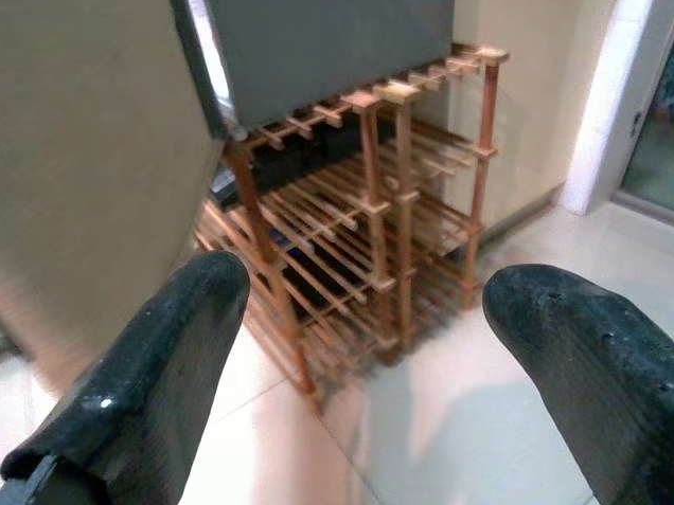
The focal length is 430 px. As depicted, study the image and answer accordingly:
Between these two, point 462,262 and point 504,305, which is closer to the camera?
point 504,305

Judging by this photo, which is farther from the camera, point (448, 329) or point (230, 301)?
point (448, 329)

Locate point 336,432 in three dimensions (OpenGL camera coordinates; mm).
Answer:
(-1, -358, -853)

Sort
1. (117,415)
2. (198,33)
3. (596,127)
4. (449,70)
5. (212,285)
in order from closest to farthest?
1. (117,415)
2. (212,285)
3. (198,33)
4. (449,70)
5. (596,127)

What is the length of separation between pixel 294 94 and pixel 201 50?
135mm

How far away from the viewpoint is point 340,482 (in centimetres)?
78.8

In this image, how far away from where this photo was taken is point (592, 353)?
0.226 feet

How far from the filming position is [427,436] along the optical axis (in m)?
0.827

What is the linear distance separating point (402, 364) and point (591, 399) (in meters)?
0.902

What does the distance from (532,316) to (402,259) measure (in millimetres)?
728

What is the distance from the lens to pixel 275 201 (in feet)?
2.490

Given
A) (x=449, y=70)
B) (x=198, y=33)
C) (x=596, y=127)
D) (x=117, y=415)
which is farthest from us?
(x=596, y=127)

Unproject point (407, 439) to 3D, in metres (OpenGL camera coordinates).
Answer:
(0.136, -0.362, -0.829)

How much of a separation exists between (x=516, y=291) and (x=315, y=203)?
0.655 m

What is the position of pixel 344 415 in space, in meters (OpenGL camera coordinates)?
(0.016, -0.332, -0.874)

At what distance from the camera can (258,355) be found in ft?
3.257

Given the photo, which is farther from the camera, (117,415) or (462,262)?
(462,262)

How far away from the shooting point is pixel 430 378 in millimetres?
907

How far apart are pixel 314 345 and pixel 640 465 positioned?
3.079 feet

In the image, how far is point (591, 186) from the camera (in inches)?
45.90

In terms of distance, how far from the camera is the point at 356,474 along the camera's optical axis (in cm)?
79.3

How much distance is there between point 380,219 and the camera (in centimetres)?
71.4

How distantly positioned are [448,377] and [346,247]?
0.365m
